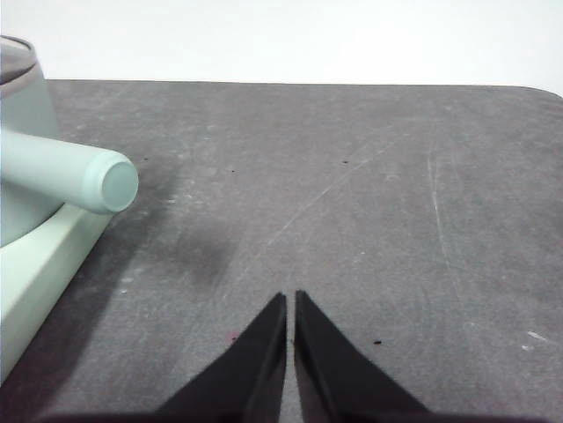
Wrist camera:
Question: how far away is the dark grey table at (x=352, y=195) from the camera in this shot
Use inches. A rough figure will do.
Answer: ~15 in.

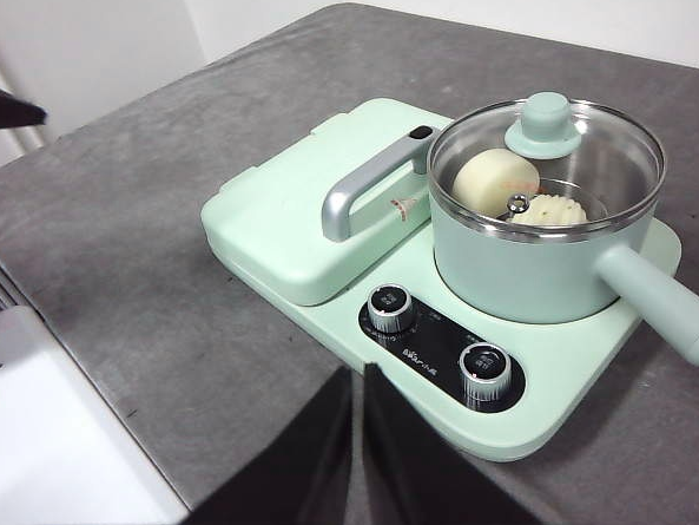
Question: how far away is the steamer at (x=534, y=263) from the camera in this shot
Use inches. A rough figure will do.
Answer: ~13 in.

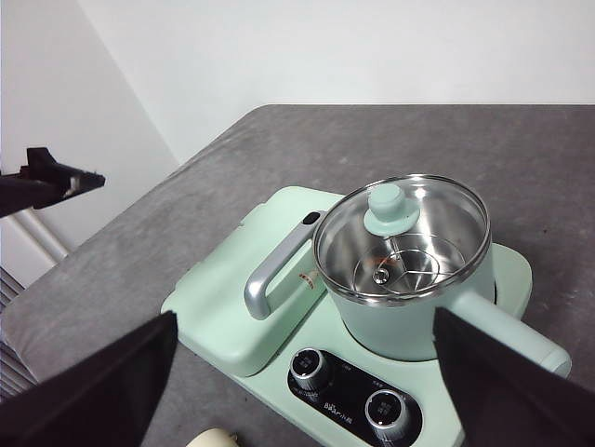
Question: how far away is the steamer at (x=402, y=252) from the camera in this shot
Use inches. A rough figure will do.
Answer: ~15 in.

